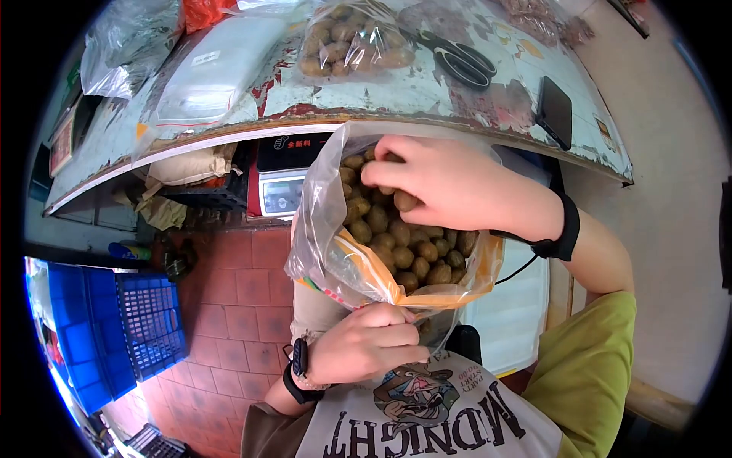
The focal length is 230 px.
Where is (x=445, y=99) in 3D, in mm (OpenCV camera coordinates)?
(74, -162, 235)

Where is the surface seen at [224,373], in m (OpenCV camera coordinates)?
(-0.709, 0.615, 0.734)

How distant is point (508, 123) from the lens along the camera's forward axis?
0.248 meters

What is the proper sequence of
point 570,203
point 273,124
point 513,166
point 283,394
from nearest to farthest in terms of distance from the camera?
point 570,203, point 273,124, point 283,394, point 513,166

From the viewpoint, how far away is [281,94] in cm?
20.2

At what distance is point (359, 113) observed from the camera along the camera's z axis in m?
0.212

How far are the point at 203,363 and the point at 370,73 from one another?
1.222 metres

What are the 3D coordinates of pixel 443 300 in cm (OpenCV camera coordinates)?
(5.3, 5.6, 19.5)

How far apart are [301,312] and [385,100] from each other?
364 mm

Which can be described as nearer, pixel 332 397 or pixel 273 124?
pixel 273 124

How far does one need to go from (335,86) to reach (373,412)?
0.382 metres

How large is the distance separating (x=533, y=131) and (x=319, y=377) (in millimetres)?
411

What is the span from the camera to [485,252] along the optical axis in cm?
23.6

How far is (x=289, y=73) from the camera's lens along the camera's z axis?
20.8cm

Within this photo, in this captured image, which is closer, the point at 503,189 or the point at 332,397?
the point at 503,189

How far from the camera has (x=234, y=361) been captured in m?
0.755

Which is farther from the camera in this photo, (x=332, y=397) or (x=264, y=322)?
(x=264, y=322)

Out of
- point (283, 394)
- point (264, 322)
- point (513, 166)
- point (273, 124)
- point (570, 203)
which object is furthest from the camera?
point (264, 322)

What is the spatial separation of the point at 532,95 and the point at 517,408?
1.462ft

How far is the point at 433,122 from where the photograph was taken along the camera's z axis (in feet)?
0.745

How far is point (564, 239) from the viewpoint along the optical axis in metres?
0.160

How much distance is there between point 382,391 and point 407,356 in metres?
0.140

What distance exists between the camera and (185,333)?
713 millimetres
